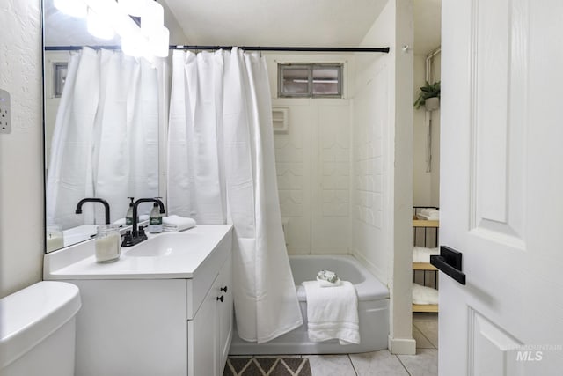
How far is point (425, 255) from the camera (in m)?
2.260
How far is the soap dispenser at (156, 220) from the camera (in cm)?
155.4
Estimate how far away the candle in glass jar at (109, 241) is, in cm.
99.6
